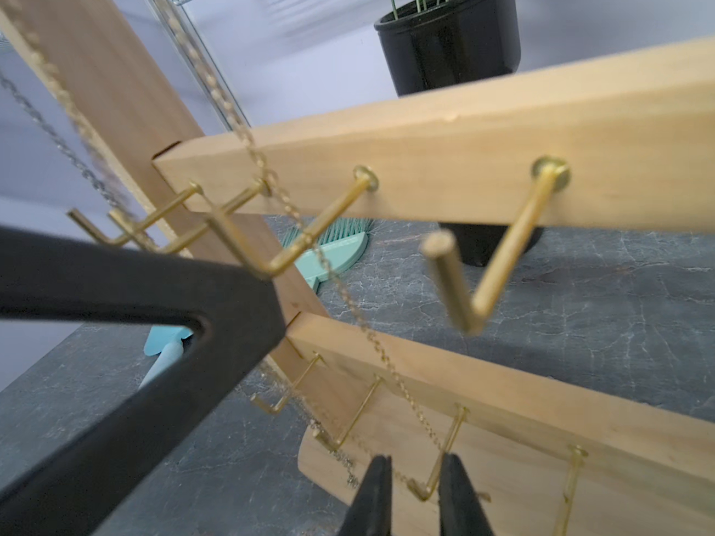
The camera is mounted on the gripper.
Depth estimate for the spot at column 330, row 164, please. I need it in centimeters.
8.3 centimeters
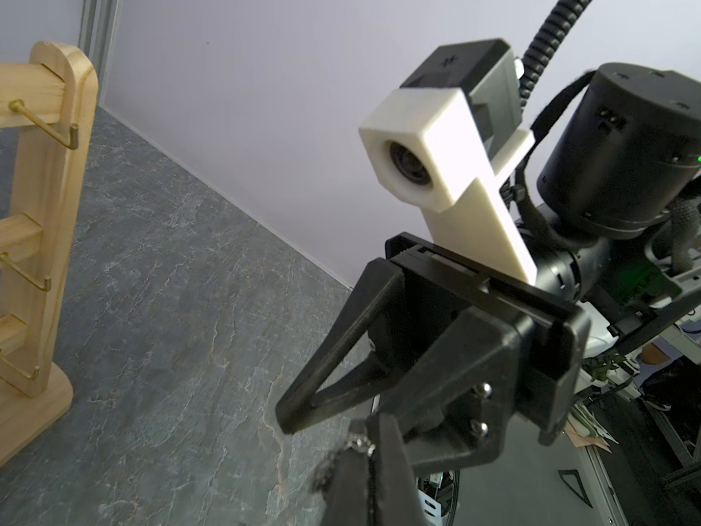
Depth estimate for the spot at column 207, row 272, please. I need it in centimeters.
50.0 centimeters
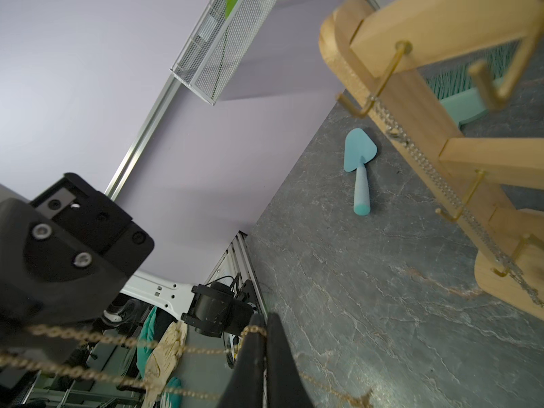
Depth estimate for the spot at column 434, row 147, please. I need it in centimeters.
14.6 centimeters
